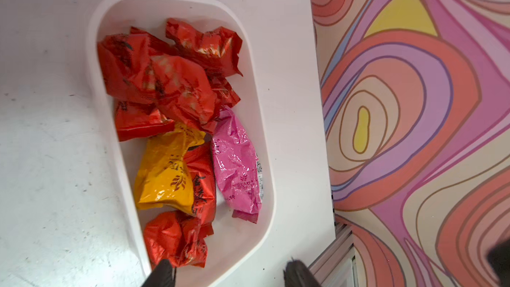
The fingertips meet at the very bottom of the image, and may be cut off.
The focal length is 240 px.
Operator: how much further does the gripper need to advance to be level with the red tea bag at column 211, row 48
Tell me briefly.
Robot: 185 mm in the pointing direction.
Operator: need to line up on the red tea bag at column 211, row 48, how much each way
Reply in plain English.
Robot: 16 mm to the left and 53 mm up, then it's aligned.
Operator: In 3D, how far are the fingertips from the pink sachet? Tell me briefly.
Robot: The fingertips are 192 mm from the pink sachet.
